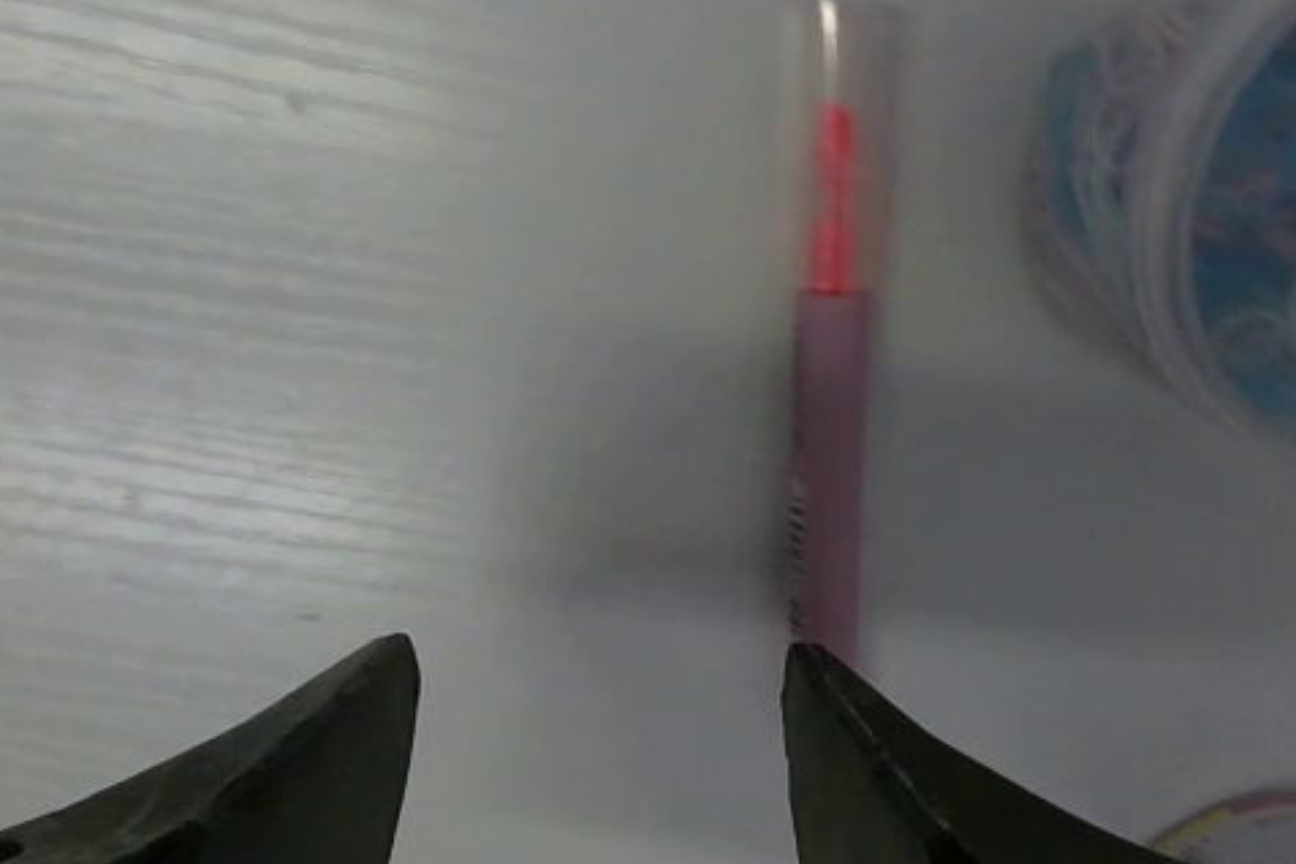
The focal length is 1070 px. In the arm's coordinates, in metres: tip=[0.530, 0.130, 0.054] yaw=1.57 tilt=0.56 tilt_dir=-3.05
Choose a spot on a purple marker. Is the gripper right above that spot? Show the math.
Purple marker: pixel (843, 42)
Going straight down, the gripper lands at: (614, 583)
Error right in the picture: about 0.033 m
Error up in the picture: about 0.083 m
Picture right, in the arm's axes = (cos(yaw), sin(yaw)) = (cos(1.57), sin(1.57)) = (0.001, 1.000)
Picture up, in the arm's axes = (-sin(yaw), cos(yaw)) = (-1.000, 0.001)
Move = error right * picture right + error up * picture up = 0.033 * (0.001, 1.000) + 0.083 * (-1.000, 0.001) = (-0.083, 0.033) m
Goal = tip + move = (0.530, 0.130) + (-0.083, 0.033) = (0.447, 0.163) m
Distance to move = sqrt((-0.083)^2 + 0.033^2) = 0.089 m
Lined up (within 0.02 m)? 0.089 >= 0.02, so no
